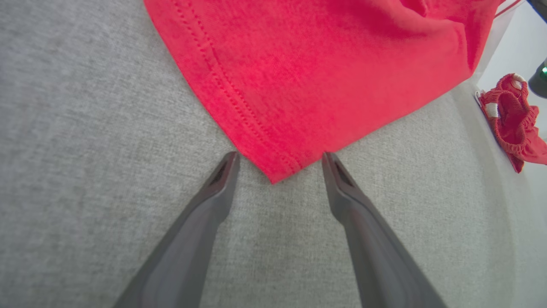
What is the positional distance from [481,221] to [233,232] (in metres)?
0.248

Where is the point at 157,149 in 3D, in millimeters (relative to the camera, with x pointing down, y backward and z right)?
(1, -79, -45)

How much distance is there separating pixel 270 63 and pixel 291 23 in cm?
3.0

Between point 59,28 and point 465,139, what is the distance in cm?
33.3

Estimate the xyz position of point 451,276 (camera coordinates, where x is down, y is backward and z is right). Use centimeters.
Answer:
(9.9, -15.3, 13.7)

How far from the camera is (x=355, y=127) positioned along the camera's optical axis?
13.4 centimetres

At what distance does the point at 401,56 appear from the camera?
0.552 ft

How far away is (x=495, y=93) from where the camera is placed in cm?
31.3

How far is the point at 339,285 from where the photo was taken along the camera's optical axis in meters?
0.106

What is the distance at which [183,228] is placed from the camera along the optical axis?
0.064 metres

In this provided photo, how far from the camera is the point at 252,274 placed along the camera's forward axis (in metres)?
0.087

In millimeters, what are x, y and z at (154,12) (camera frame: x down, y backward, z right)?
(-58, -87, -51)

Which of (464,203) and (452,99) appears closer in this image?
(464,203)

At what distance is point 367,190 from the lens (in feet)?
0.412

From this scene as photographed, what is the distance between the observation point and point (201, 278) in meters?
0.067

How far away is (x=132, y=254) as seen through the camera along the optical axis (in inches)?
2.74

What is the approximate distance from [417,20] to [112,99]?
219 mm

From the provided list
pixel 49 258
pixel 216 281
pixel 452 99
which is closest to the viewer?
pixel 49 258

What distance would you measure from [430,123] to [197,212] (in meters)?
0.214

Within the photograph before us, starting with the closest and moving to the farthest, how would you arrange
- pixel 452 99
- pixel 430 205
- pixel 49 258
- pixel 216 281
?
pixel 49 258
pixel 216 281
pixel 430 205
pixel 452 99

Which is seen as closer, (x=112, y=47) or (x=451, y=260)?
(x=112, y=47)

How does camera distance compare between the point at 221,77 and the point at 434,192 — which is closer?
the point at 221,77

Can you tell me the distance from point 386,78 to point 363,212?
12.9cm
